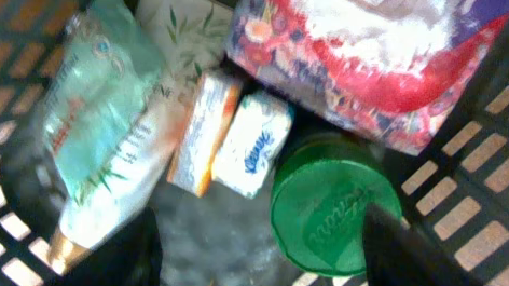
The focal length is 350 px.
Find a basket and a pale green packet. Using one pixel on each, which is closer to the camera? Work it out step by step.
Basket: at (503, 186), depth ≈ 17.4 cm
Pale green packet: at (109, 71), depth ≈ 20.3 cm
Compare the depths: 17.4 < 20.3
Closer: basket
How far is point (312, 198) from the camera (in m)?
0.175
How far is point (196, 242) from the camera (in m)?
0.279
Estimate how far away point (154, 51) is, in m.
0.204
